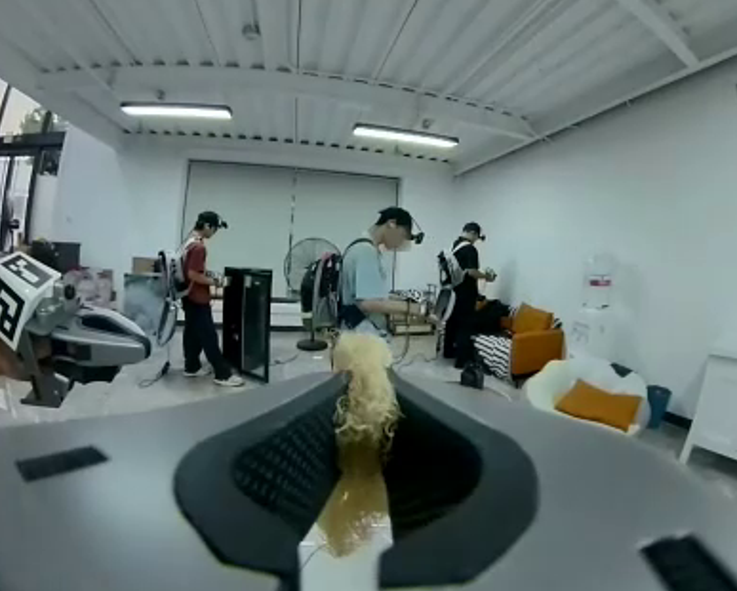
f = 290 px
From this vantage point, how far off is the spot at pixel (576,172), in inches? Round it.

It's about 96 in away.

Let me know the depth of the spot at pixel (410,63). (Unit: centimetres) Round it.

Roughly 191 cm.

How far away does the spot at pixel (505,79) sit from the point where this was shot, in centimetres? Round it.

Depth: 197 cm.

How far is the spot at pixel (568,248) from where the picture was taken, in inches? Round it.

Estimated at 105 in.

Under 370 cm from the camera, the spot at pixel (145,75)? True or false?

True

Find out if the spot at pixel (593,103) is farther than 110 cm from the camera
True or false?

True

